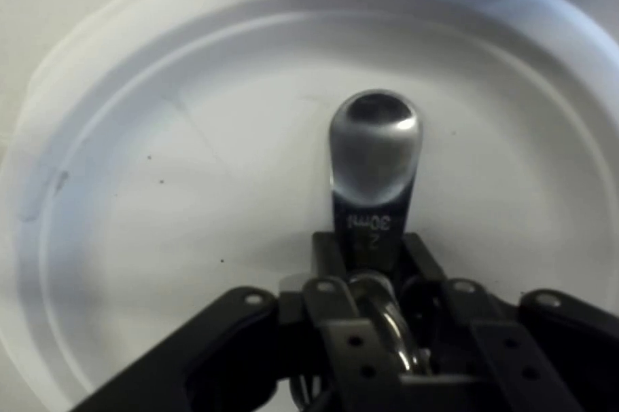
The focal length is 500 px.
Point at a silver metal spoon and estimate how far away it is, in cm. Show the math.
Position in the image: (376, 136)
Edge pixels: (360, 268), (381, 90)
Size in pixels = √((381 − 360)² + (268 − 90)²) = 179 px
True size ≈ 5.7 cm
Distance = focal length × true size ÷ size in pixels = 500 × 5.7 ÷ 179 = 15.9 cm
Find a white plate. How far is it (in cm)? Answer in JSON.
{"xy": [162, 178], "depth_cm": 16.4}
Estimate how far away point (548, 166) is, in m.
0.16
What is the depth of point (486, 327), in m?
0.10
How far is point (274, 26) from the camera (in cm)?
13.3
